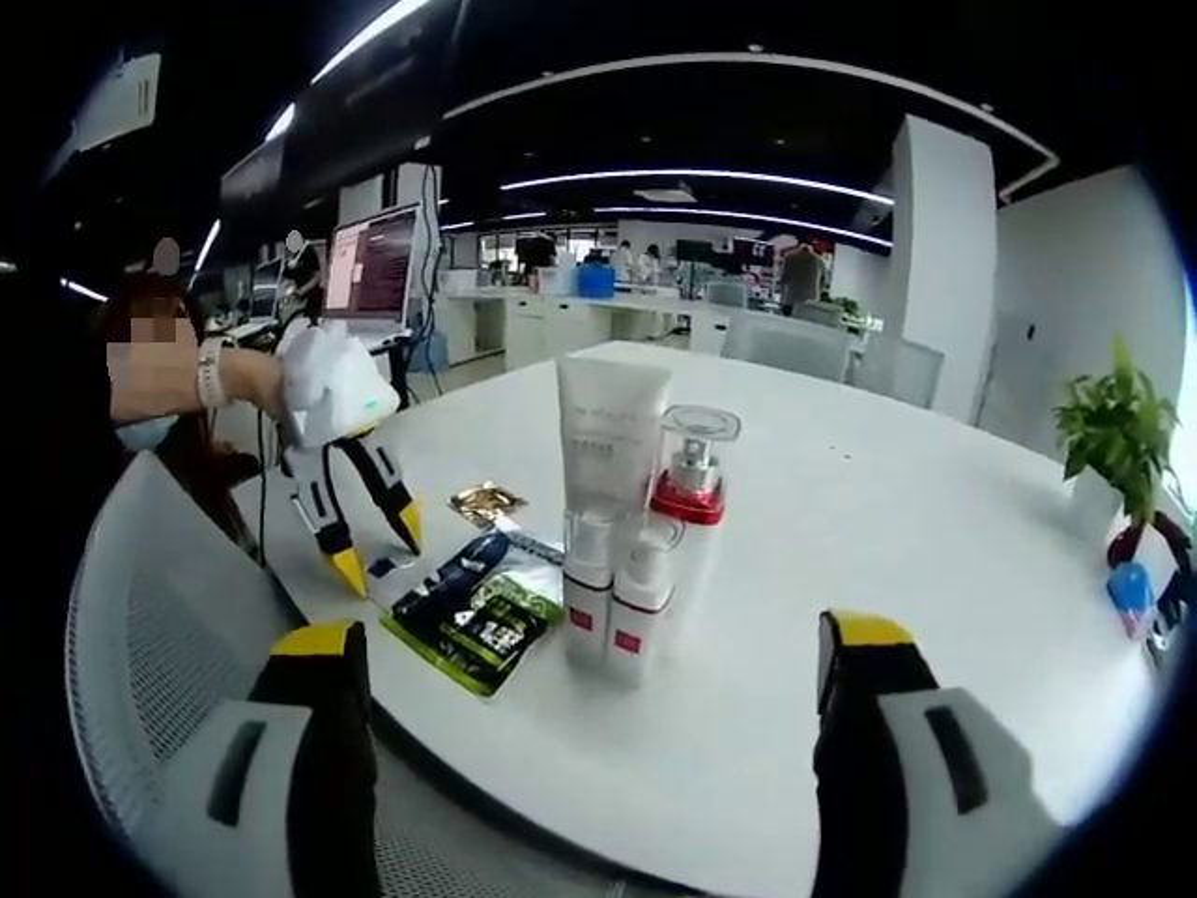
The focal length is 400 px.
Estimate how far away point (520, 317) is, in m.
3.010
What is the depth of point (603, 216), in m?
4.878
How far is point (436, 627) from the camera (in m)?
0.247
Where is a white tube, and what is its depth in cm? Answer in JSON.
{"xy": [612, 401], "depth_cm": 19.5}
